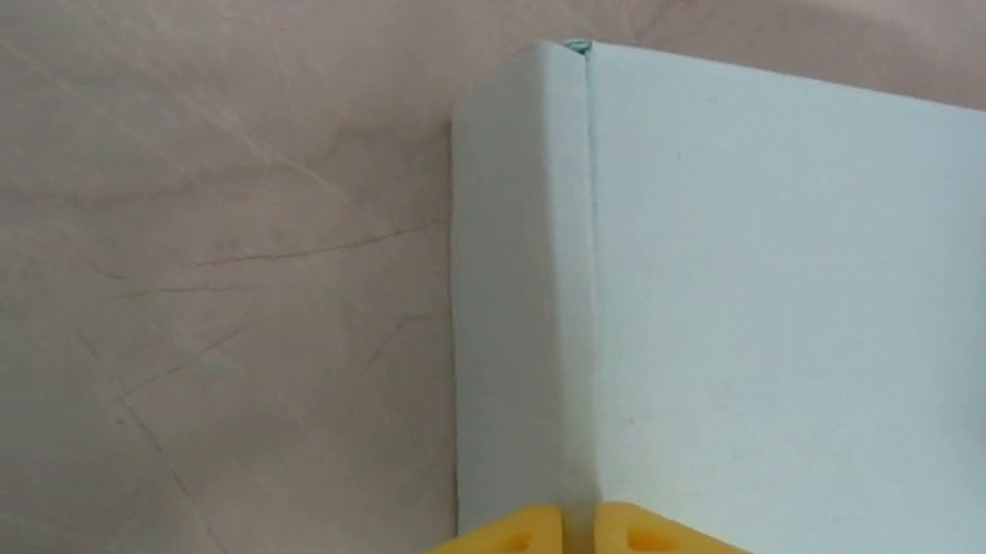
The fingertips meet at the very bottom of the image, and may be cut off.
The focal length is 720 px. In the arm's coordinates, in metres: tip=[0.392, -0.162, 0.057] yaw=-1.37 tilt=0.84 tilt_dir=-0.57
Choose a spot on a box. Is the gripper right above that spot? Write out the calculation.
Box: at (819, 328)
Going straight down, the gripper lands at: (448, 501)
Error right in the picture ≈ 0.046 m
Error up in the picture ≈ 0.028 m
Picture right, in the arm's axes = (cos(yaw), sin(yaw)) = (cos(-1.37), sin(-1.37)) = (0.199, -0.980)
Picture up, in the arm's axes = (-sin(yaw), cos(yaw)) = (0.980, 0.199)
Move = error right × picture right + error up × picture up = 0.046 × (0.199, -0.980) + 0.028 × (0.980, 0.199) = (0.037, -0.040) m
Goal = tip + move = (0.392, -0.162) + (0.037, -0.040) = (0.429, -0.202) m
Distance to move = √(0.037² + (-0.040)²) = 0.054 m
Lined up (within 0.02 m)? 0.054 ≥ 0.02, so no
